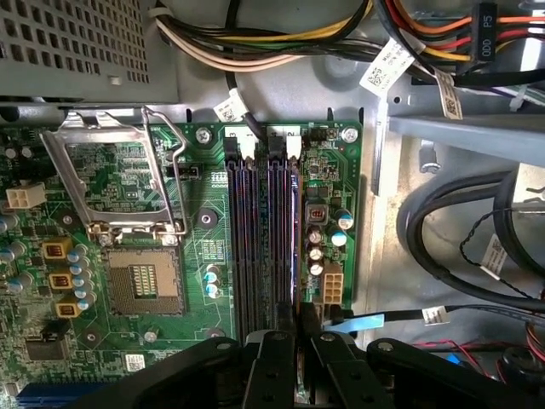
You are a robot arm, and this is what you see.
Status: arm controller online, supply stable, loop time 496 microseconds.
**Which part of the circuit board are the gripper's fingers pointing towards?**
The long, narrow slots

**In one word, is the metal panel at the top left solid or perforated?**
Perforated

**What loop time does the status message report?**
496 microseconds

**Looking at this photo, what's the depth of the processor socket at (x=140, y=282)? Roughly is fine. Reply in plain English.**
I'd estimate 190 mm.

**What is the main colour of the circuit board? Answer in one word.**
Green

